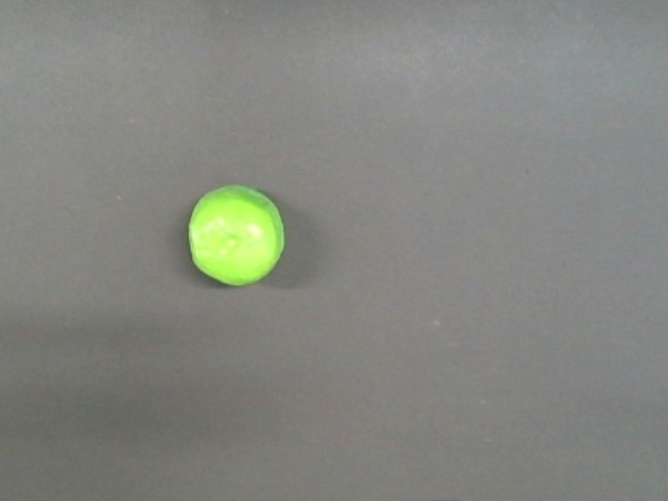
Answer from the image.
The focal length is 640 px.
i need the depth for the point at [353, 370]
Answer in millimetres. That's 560 mm.
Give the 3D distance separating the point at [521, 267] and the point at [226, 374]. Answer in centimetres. Just about 26.7 cm.
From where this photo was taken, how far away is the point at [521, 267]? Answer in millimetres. Roughly 555 mm.
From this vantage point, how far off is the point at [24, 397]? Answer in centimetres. Around 54.2 cm.
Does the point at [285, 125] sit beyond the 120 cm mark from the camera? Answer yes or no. No.
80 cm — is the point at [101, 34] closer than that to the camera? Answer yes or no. Yes.
